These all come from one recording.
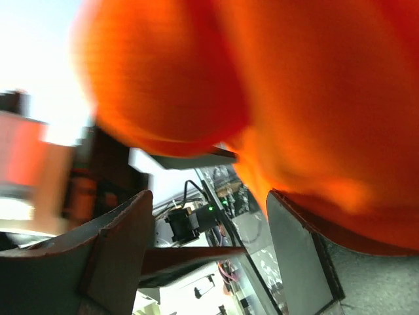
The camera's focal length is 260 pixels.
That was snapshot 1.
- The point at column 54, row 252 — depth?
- Roughly 5.8 centimetres.
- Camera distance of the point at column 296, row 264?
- Roughly 9.8 centimetres.
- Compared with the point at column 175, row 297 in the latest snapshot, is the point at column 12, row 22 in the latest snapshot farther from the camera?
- No.
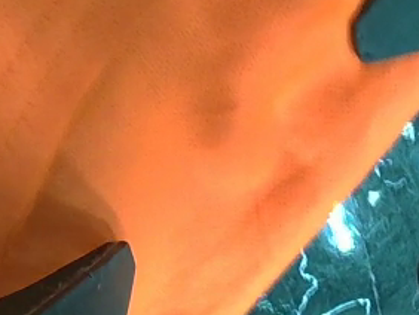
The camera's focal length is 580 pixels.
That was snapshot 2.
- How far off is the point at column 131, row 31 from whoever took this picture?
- Roughly 13.2 centimetres.
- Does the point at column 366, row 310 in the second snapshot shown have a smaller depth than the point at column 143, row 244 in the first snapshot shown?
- No.
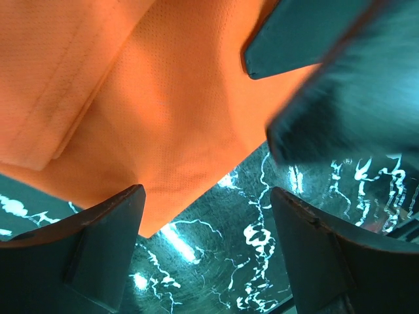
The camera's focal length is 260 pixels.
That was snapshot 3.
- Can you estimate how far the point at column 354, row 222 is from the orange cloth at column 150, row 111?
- Roughly 30.2 centimetres.
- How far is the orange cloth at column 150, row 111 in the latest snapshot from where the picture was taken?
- Roughly 12.8 centimetres.
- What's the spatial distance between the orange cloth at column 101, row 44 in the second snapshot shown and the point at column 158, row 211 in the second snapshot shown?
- Roughly 4.7 centimetres.
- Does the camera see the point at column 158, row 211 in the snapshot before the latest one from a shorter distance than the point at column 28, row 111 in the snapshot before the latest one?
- No.
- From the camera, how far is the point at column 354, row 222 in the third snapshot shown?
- Roughly 31.8 centimetres.
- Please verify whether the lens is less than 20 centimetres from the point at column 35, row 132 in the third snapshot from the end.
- Yes.
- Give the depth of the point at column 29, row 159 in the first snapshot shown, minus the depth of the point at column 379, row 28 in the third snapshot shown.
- 7.4 centimetres.
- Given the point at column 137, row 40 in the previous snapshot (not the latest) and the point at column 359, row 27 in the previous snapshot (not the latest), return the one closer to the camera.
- The point at column 137, row 40 in the previous snapshot (not the latest).
